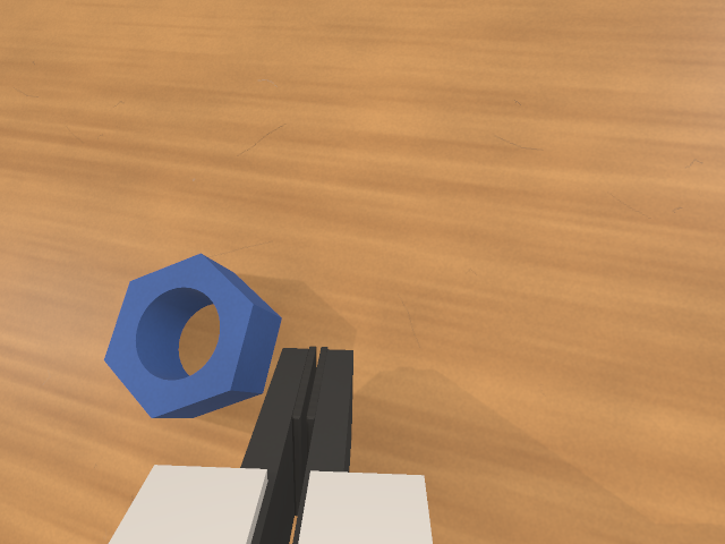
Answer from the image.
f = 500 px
The side offset from the fingertips to the nut works out to 0.039 meters to the left.
Measured at the fingertips, my distance to the spot at (692,273) is 0.083 meters.
In the gripper's frame, the nut sits relative to its pointing line, up or down, at 0.007 meters up.
In the wrist camera image, the vertical offset of the spot at (344,137) from the gripper's pointing line is 0.049 meters up.
In tool coordinates, the vertical delta from the gripper's pointing axis to the spot at (19,427) is 0.022 meters down.
